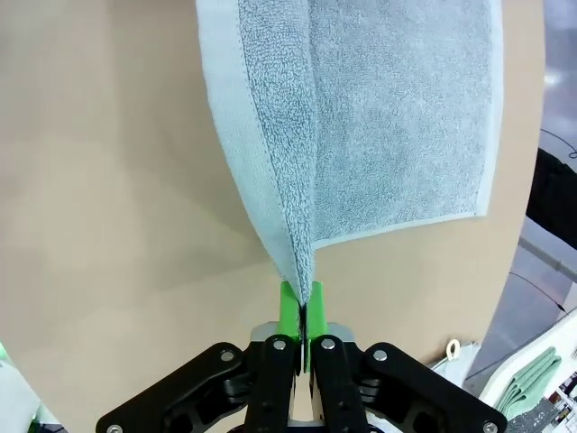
<question>camera to pixel (x=193, y=349) distance pls
(a) 54.4cm (b) 110.6cm (c) 224.5cm (d) 26.8cm</question>
<answer>d</answer>
<question>How far away does pixel (x=271, y=106) sit from the point where this was shot?
(a) 24.4cm (b) 11.6cm</question>
<answer>b</answer>
<question>Based on this photo, what's the distance between pixel (x=222, y=270) and pixel (x=271, y=106)?
(a) 40.1cm (b) 15.7cm (c) 64.1cm (d) 25.0cm</question>
<answer>b</answer>
<question>Which is the far one, pixel (x=116, y=345) or pixel (x=67, y=39)?
(a) pixel (x=116, y=345) (b) pixel (x=67, y=39)</question>
<answer>a</answer>
<question>Could you estimate how far pixel (x=222, y=270) is from the camera?
(a) 108.3cm (b) 65.9cm (c) 24.4cm (d) 40.1cm</question>
<answer>c</answer>
<question>Now find how far pixel (x=116, y=345) is from pixel (x=206, y=142).
(a) 19.3cm (b) 10.7cm</question>
<answer>a</answer>
<question>Need depth of pixel (x=206, y=142) from the camera.
(a) 20.3cm (b) 36.8cm</question>
<answer>a</answer>
<question>Give me the depth of pixel (x=37, y=350).
(a) 22.5cm (b) 34.1cm (c) 78.2cm (d) 51.7cm</question>
<answer>a</answer>
